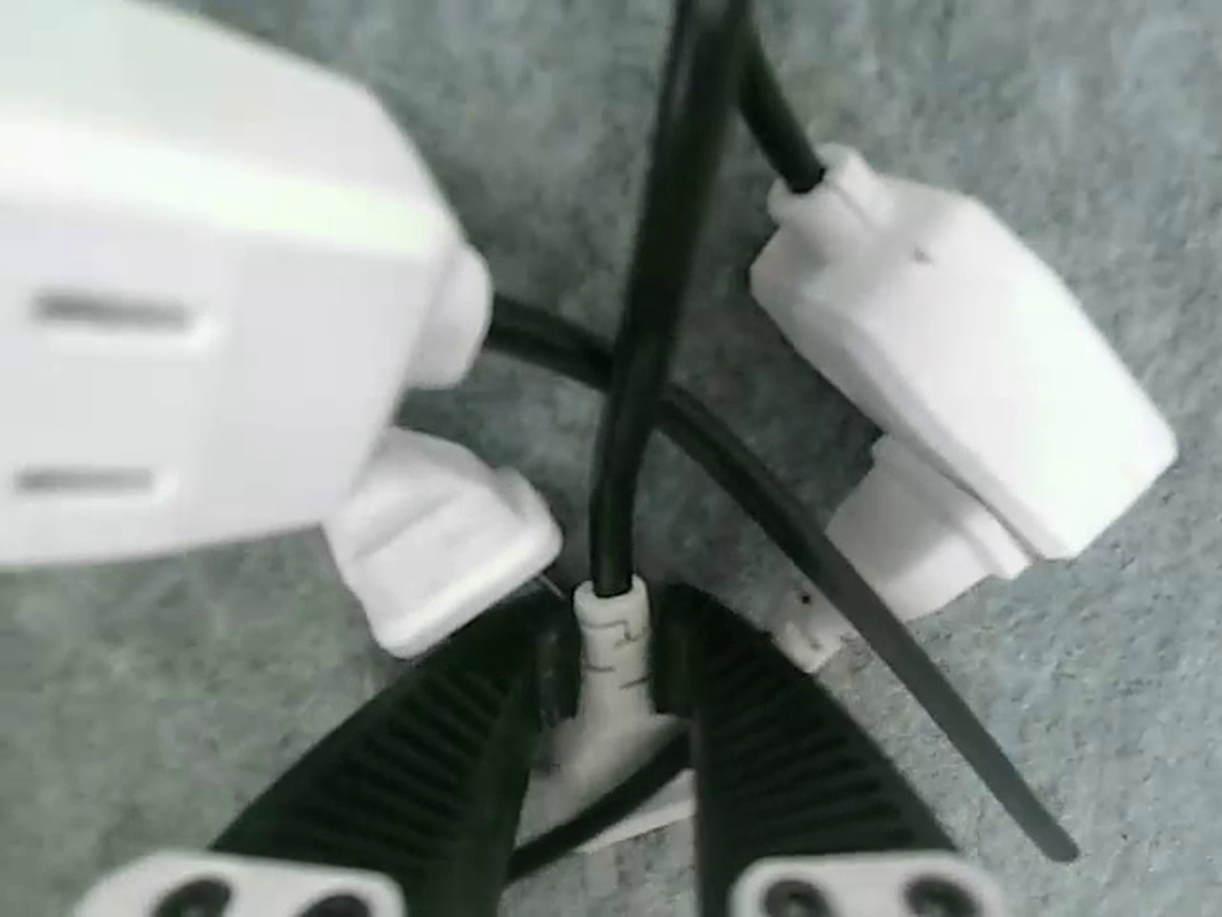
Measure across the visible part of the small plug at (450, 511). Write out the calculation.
Actual span ≈ 2.1 cm
Edges: (345, 582), (512, 470)
Span in pixels = √((512 - 345)² + (582 - 470)²) = 201 px
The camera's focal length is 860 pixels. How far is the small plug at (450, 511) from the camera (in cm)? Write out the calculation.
Depth = focal length · actual span / span in pixels = 860 · 2.1 / 201 = 9.0 cm
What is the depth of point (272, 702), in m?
0.11
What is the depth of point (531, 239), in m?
0.09
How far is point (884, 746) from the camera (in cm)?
16.5
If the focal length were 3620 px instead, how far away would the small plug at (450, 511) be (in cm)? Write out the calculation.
Depth = focal length · actual span / span in pixels = 3620 · 2.1 / 201 = 37.8 cm
